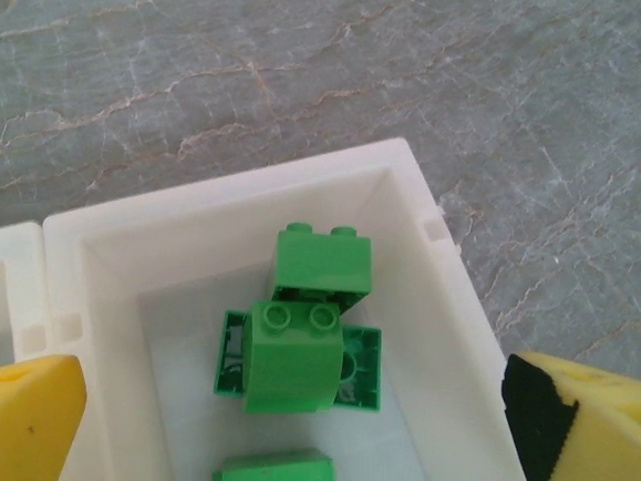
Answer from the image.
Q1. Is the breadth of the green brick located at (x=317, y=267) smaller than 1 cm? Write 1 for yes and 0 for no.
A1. 0

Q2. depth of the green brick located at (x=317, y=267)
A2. 14.2 cm

